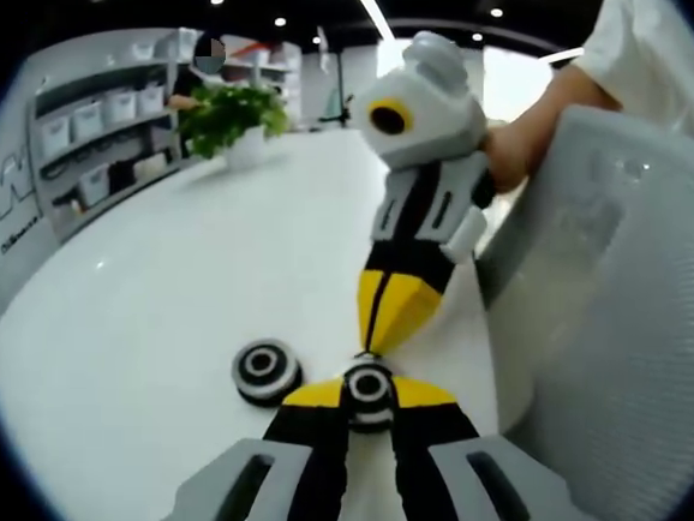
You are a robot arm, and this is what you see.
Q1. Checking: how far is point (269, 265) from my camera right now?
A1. 0.259 m

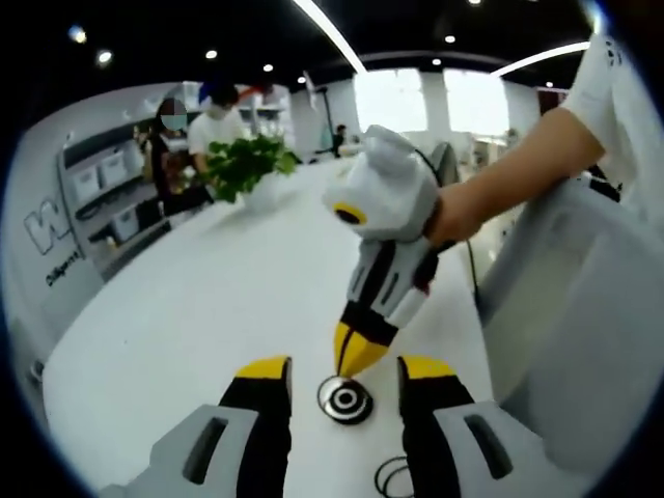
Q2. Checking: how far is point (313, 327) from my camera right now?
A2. 0.268 m

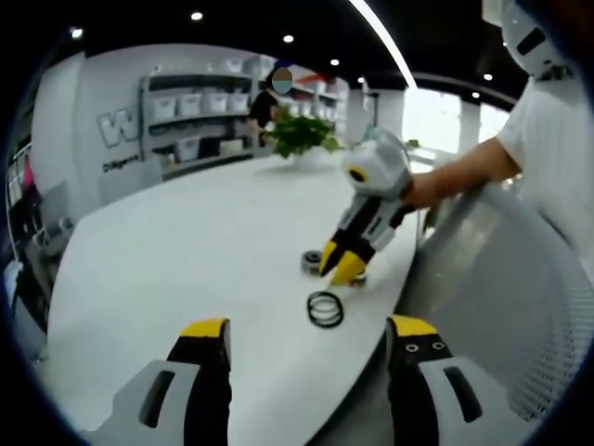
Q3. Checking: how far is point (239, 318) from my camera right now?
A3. 0.223 m

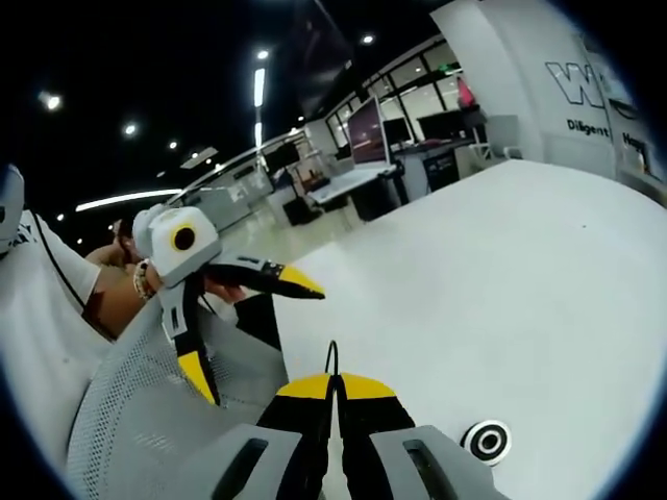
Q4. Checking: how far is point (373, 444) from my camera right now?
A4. 0.047 m

